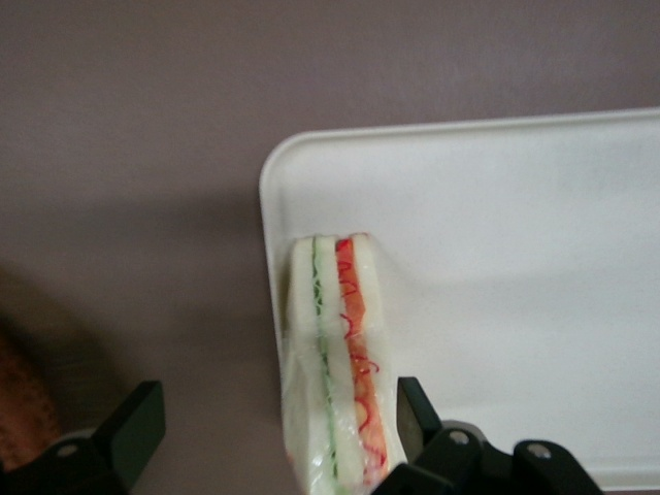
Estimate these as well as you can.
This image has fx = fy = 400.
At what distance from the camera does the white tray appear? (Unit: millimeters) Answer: The camera is 263 mm from the white tray.
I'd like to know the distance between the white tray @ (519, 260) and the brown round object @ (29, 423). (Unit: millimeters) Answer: Close to 331 mm.
